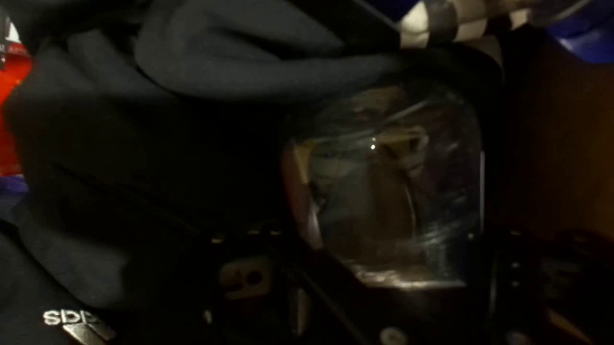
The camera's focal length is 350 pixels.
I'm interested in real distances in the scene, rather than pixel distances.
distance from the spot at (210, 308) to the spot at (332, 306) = 3 cm
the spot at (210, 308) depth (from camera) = 9 cm
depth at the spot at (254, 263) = 11 cm
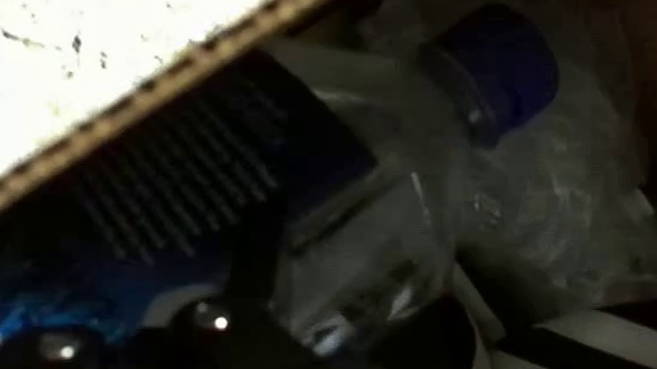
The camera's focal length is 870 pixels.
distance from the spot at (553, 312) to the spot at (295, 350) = 15 cm
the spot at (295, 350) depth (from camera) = 11 cm
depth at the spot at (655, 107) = 25 cm
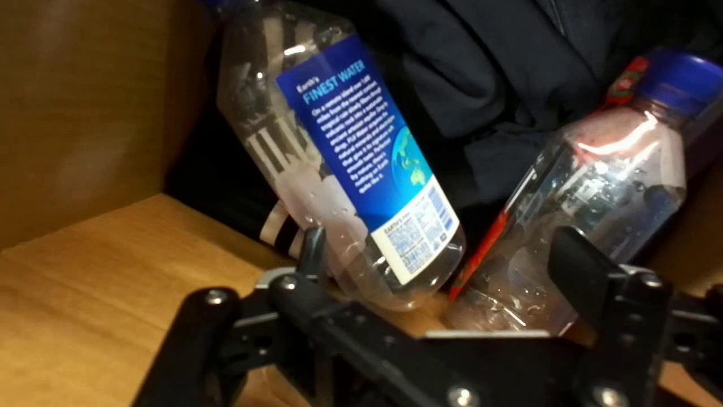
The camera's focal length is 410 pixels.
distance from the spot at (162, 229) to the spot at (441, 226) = 14 cm
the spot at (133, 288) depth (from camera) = 16 cm
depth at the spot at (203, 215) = 25 cm
